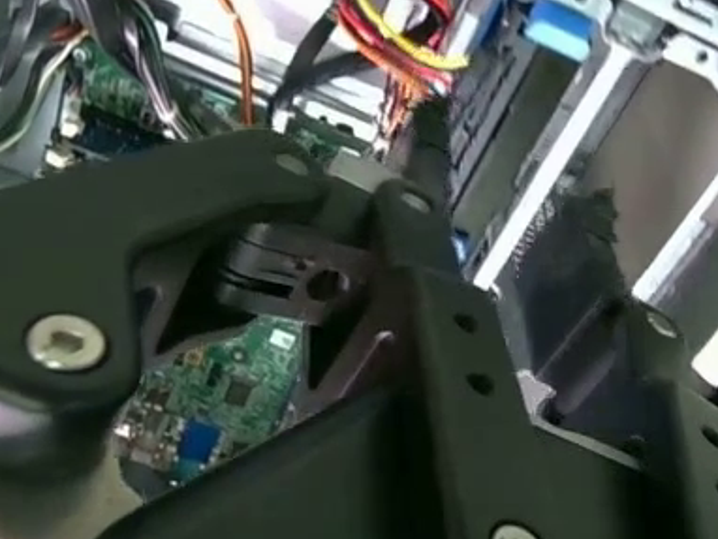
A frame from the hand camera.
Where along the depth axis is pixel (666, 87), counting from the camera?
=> 297 millimetres
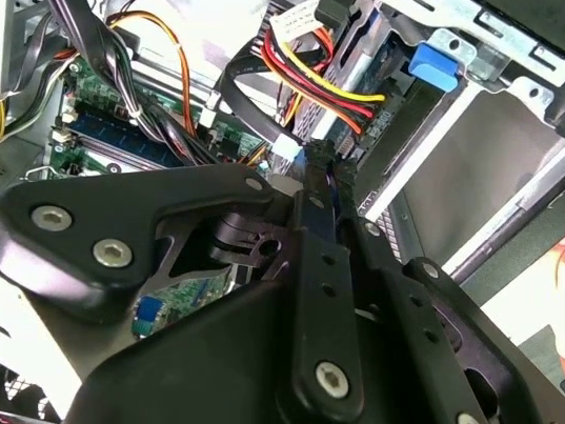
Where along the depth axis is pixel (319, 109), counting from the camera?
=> 189 millimetres
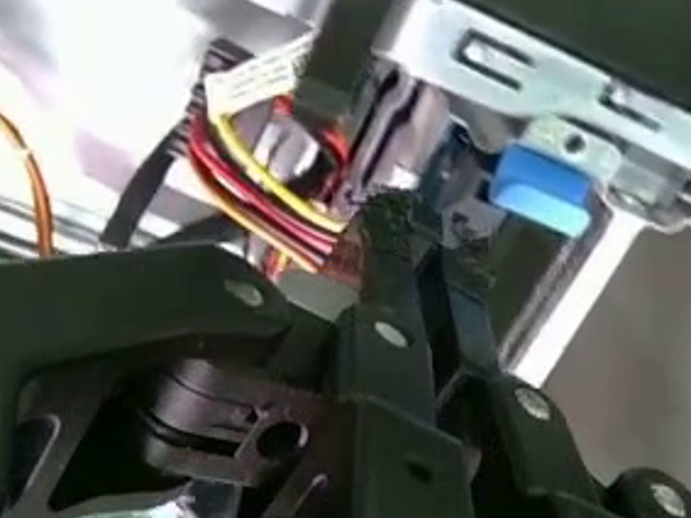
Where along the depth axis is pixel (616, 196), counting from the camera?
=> 173 millimetres
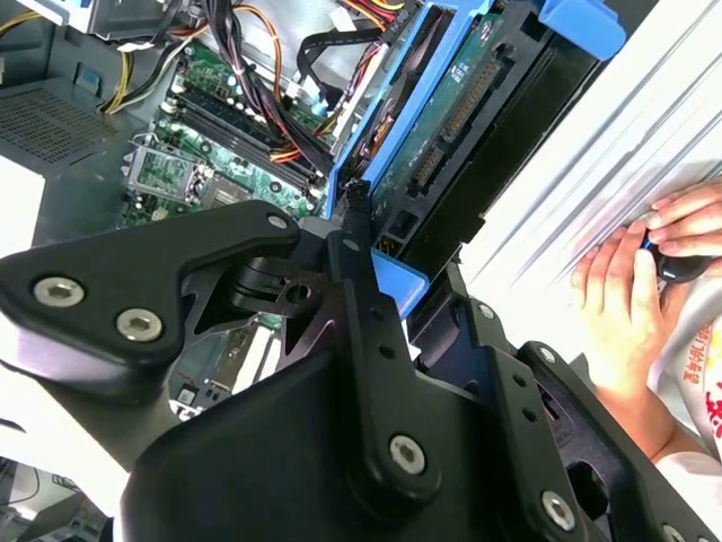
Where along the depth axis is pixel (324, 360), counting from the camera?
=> 83 millimetres
